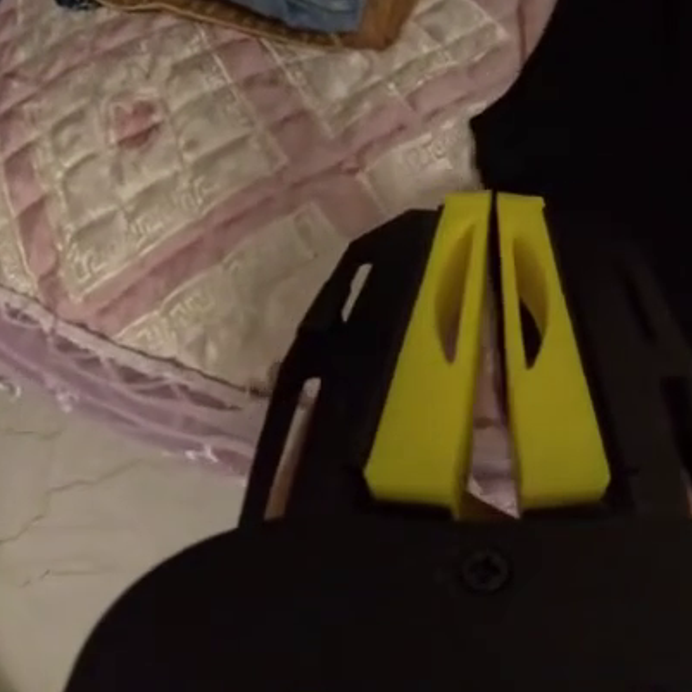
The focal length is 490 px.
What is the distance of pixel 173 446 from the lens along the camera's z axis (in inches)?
16.15

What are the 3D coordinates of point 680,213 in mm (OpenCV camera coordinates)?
(251, -91, 297)

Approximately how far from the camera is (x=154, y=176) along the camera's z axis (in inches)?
15.48

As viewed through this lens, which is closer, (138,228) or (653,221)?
(653,221)

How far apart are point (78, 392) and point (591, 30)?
1.888 feet

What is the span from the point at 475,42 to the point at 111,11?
0.418m

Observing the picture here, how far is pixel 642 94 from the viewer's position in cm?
31.6

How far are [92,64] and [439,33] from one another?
0.367m

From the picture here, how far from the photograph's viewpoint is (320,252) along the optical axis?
358 millimetres

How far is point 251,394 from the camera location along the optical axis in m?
0.367

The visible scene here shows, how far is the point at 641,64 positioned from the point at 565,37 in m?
0.077

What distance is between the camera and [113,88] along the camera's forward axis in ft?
1.376

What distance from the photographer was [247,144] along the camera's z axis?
1.264ft

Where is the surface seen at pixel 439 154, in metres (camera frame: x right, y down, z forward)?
(0.069, -0.148, 0.352)

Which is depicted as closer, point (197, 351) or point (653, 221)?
point (653, 221)

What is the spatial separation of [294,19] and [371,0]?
89 millimetres

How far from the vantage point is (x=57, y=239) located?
40.6cm

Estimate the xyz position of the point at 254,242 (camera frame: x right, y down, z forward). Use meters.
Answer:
(-0.071, -0.075, 0.369)

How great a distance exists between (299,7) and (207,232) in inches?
8.23

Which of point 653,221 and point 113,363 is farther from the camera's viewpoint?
point 113,363

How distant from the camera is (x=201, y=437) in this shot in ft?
1.270
